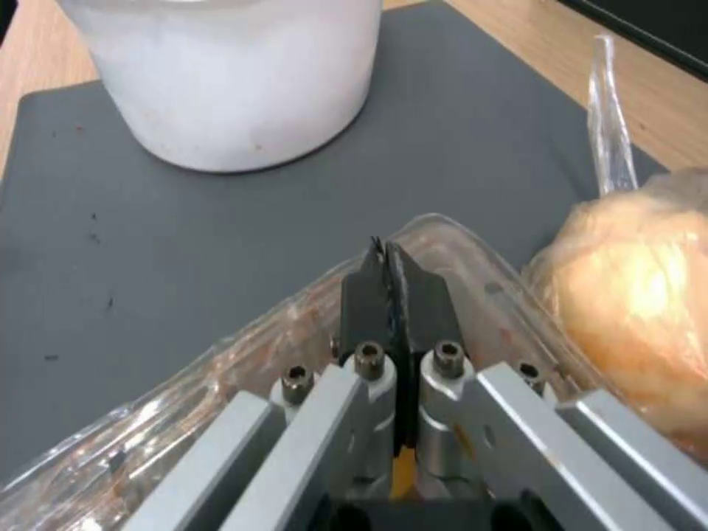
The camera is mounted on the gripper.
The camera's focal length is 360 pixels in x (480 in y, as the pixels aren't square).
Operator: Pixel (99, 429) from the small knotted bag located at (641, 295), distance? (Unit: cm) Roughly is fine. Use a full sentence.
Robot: Measured point to point, pixel (99, 429) and the small knotted bag located at (641, 295) are 20 centimetres apart.
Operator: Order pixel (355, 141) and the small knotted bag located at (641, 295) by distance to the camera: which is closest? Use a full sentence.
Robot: Of pixel (355, 141) and the small knotted bag located at (641, 295), the shallower in depth is the small knotted bag located at (641, 295).
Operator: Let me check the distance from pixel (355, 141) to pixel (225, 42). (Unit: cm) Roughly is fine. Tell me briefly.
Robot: The 3D distance between pixel (355, 141) and pixel (225, 42) comes to 9 centimetres.
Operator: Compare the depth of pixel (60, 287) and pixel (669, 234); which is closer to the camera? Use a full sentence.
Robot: Comparing pixel (60, 287) and pixel (669, 234), the smaller distance from the camera belongs to pixel (669, 234).
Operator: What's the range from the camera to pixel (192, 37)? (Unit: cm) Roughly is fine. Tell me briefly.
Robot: From the lens, pixel (192, 37) is about 17 centimetres away.
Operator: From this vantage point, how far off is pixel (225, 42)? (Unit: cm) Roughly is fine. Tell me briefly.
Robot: The scene depth at pixel (225, 42) is 18 centimetres.
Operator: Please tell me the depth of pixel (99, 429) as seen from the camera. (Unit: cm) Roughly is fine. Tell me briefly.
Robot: The camera is separated from pixel (99, 429) by 14 centimetres.
